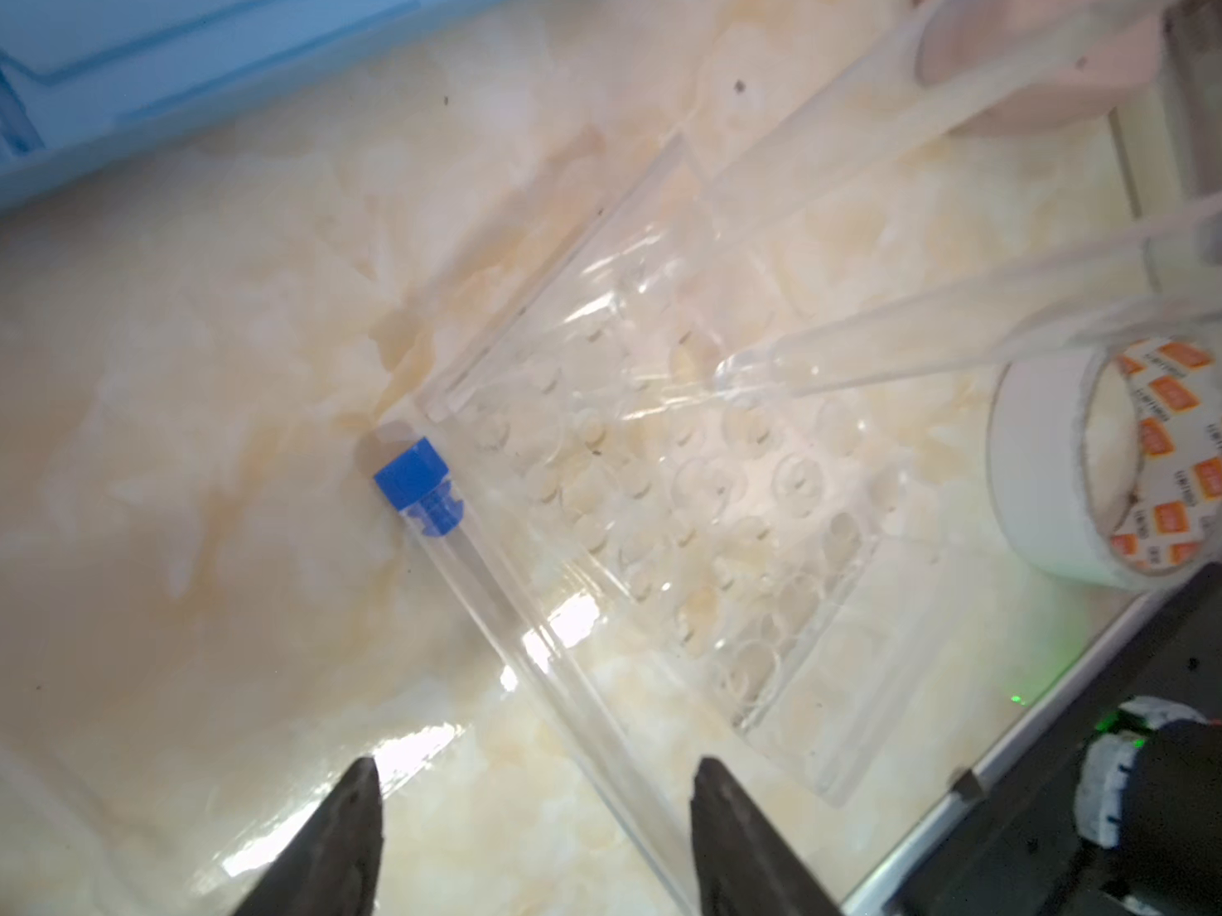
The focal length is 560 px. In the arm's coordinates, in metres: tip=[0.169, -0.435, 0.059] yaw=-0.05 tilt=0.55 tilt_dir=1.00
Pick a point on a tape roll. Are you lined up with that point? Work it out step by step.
Tape roll: at (1032, 492)
Spot straight below the gripper: (467, 683)
Gap right in the picture ≈ 0.185 m
Gap up in the picture ≈ 0.045 m
Picture right, in the arm's axes = (cos(yaw), sin(yaw)) = (cos(-0.05), sin(-0.05)) = (0.999, -0.050)
Picture up, in the arm's axes = (-sin(yaw), cos(yaw)) = (0.050, 0.999)
Move = gap right * picture right + gap up * picture up = 0.185 * (0.999, -0.050) + 0.045 * (0.050, 0.999) = (0.187, 0.036) m
Target = tip + move = (0.169, -0.435) + (0.187, 0.036) = (0.356, -0.399) m
Length of the move = sqrt(0.187^2 + 0.036^2) = 0.190 m
Lined up (within 0.02 m)? 0.190 >= 0.02, so no
